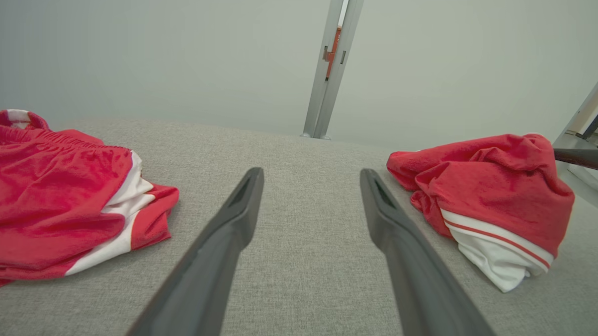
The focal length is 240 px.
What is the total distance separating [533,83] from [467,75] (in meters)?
0.274

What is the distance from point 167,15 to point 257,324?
676mm

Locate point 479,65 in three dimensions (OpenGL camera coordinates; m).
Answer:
(0.556, 0.316, -0.714)

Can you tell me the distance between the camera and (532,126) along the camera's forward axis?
2.836ft

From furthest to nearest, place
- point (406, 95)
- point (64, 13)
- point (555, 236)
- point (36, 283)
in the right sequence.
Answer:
point (406, 95)
point (64, 13)
point (555, 236)
point (36, 283)

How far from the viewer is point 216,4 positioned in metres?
0.562

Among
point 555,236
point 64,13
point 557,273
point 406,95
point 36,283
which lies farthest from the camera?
point 406,95

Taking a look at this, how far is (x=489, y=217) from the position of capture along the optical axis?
0.784ft

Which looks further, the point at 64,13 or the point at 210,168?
the point at 64,13

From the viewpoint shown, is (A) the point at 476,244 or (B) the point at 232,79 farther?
(B) the point at 232,79

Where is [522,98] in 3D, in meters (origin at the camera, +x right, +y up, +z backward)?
(0.772, 0.243, -0.793)

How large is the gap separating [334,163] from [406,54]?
0.502 metres

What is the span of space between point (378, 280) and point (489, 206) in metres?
0.143

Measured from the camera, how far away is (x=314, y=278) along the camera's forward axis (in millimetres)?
210

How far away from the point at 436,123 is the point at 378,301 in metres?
0.771

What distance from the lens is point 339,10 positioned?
598 millimetres

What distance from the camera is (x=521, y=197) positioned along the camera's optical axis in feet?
0.741

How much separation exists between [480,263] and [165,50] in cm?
74.9

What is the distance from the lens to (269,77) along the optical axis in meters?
0.668

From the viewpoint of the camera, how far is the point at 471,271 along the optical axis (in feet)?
0.807

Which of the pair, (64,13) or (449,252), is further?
(64,13)

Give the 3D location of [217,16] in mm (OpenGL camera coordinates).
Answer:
(-197, 368, -575)

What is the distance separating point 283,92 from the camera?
27.42 inches
